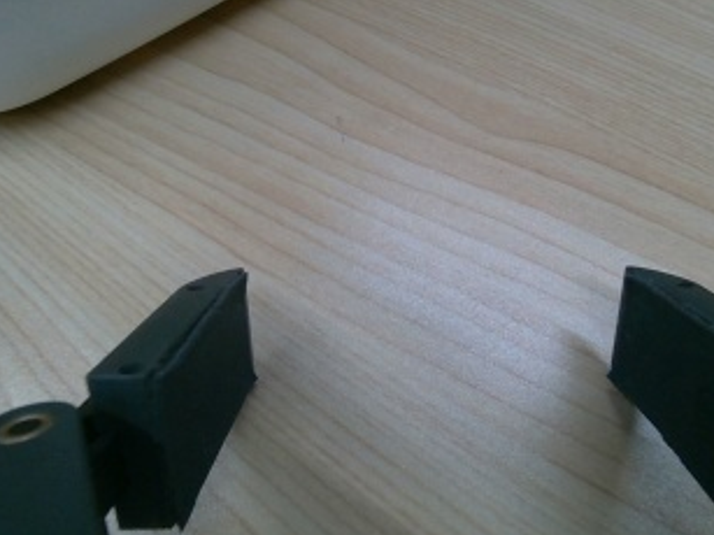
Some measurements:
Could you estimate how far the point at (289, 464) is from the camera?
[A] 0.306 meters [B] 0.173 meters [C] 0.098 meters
[C] 0.098 meters
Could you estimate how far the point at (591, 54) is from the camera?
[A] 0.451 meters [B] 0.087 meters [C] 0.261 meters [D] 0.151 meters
[D] 0.151 meters
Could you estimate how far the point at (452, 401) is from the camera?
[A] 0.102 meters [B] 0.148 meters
[A] 0.102 meters
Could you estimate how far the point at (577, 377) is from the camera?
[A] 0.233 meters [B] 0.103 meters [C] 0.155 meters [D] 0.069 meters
[B] 0.103 meters
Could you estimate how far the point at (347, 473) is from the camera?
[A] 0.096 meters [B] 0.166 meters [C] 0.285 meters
[A] 0.096 meters
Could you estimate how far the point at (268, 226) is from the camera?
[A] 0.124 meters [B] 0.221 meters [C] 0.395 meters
[A] 0.124 meters
